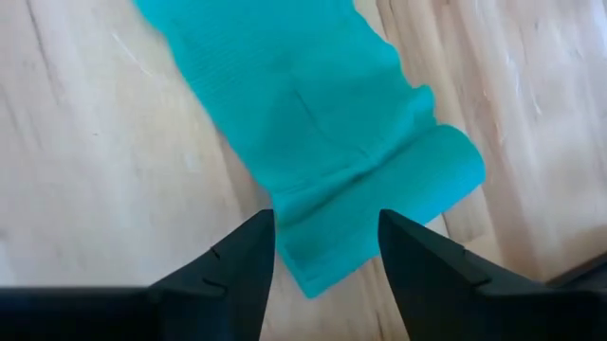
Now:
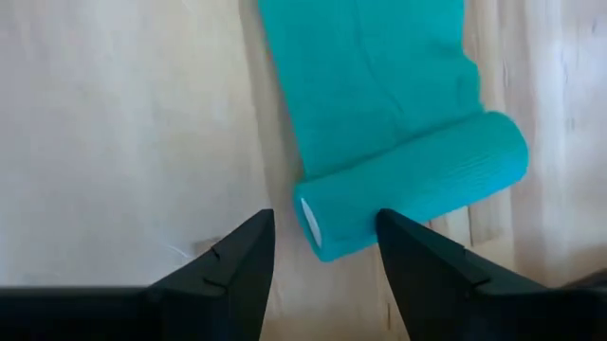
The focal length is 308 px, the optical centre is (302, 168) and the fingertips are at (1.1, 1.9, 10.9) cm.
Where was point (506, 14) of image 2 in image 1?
[446, 30]
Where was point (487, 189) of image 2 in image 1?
[456, 196]
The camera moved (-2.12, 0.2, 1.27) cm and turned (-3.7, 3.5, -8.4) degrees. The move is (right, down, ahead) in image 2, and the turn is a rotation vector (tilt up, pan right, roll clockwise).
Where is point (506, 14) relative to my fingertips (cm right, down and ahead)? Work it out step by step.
Same point in image 1: (446, 30)
Lens distortion: small
With the camera's turn undone = (446, 30) rotated by (3.7, -3.5, 8.4) degrees = (447, 31)
Shift in x = 447 − 506 = -59 px
Pixels from centre = 447 − 302 = 145 px
Depth = (focal length × move right − pixels from centre × move ahead) ÷ shift = (308 × (-2.12) − 145 × 1.27) ÷ (-59) = (-652.96 − 184.15) ÷ (-59) = -837.11 ÷ (-59) = 14.2 cm
Right of the camera ≈ 9.6 cm
Down from the camera ≈ -7.2 cm
Offset = (right, down, depth) − fingertips = (9.6, -7.2, 14.2) − (1.1, 1.9, 10.9) = (8.5, -9.1, 3.3) cm
Would closing now pinch that exact spot? no
